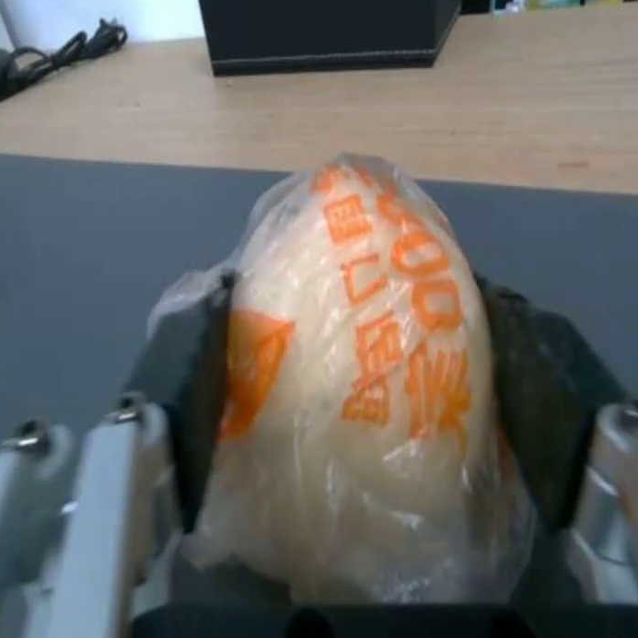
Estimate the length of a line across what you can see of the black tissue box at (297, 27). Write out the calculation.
Actual size: about 20.7 cm
Edges: (205, 27), (450, 27)
Size in the image = 450 - 205 = 245 px
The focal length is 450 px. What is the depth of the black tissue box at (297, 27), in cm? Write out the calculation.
Depth = focal length * actual size / size in the image = 450 * 20.7 / 245 = 38.0 cm
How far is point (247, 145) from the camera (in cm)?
29.0
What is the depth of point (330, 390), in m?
0.092
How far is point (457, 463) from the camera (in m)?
0.093
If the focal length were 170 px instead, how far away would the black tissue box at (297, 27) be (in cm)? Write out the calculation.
Depth = focal length * actual size / size in the image = 170 * 20.7 / 245 = 14.4 cm
